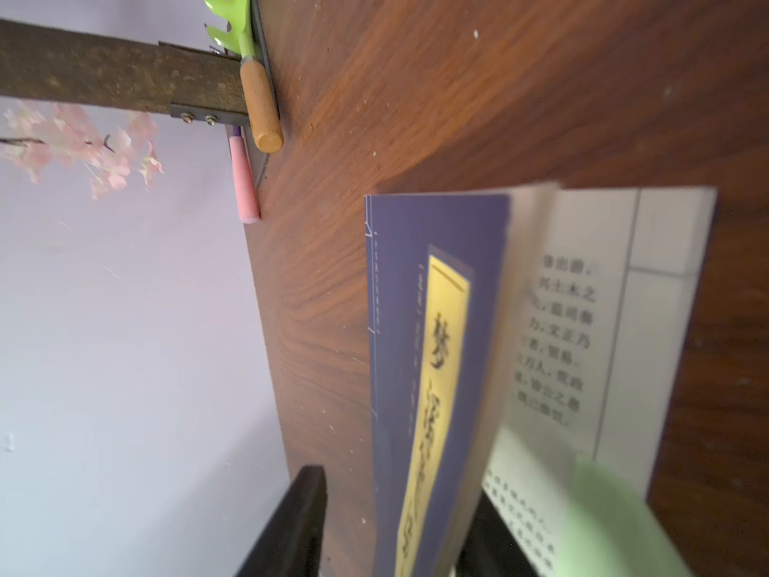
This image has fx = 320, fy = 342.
Left or right: where is the green sticky note at pixel column 598, row 515 relative to the jaws?
right

